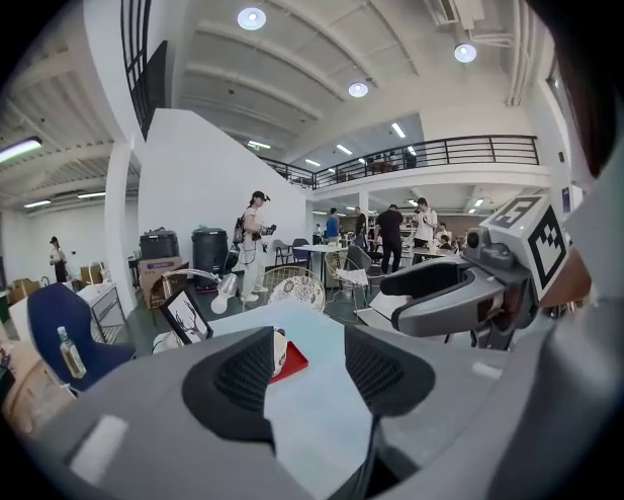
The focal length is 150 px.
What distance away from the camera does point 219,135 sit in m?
2.497

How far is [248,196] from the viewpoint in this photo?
3.099m

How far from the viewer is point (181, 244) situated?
224.2 cm

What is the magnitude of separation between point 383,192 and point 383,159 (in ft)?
3.721

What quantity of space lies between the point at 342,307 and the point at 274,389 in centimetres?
183.5

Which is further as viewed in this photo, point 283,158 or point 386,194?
point 283,158

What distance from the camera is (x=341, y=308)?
195.1 centimetres

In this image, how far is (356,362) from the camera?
77 mm

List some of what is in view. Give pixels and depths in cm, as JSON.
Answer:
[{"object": "tray", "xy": [296, 358], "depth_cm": 37.3}]

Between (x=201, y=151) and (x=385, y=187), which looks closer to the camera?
(x=201, y=151)

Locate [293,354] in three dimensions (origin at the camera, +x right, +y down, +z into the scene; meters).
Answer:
(-0.052, 0.304, 0.388)

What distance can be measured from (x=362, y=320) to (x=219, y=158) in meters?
3.787

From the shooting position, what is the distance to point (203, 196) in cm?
246.2

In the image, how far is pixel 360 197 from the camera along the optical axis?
4539 millimetres

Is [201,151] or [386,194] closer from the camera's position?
[201,151]

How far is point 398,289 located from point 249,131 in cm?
663.4

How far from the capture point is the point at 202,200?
96.79 inches

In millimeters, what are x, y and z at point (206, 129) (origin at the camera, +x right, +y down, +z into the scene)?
(-2168, -2524, 2286)
